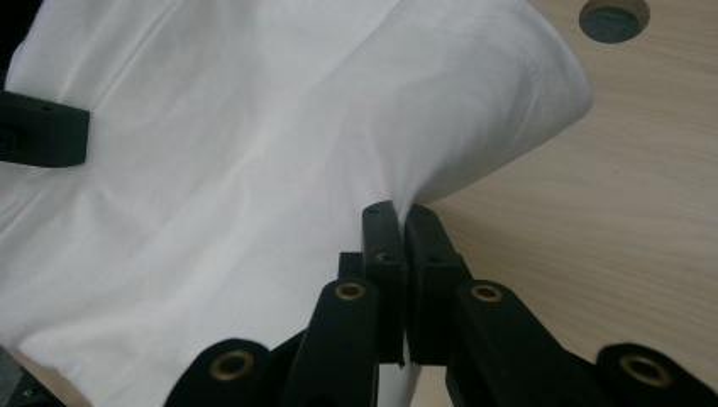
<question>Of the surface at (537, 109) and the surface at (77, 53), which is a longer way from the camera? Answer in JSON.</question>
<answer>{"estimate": "surface at (77, 53)"}</answer>
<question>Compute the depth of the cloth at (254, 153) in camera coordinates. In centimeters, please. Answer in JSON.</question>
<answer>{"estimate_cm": 15.5}</answer>
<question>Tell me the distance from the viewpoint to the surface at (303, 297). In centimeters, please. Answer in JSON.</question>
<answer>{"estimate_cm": 11.5}</answer>
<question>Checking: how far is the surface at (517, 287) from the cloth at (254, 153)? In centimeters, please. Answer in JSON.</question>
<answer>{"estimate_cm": 21.6}</answer>
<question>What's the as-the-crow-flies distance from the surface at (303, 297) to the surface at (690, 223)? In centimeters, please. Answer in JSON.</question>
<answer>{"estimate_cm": 27.9}</answer>
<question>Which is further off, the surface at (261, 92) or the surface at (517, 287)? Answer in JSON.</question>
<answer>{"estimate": "surface at (517, 287)"}</answer>
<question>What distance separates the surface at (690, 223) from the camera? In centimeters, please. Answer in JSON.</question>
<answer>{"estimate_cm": 25.0}</answer>
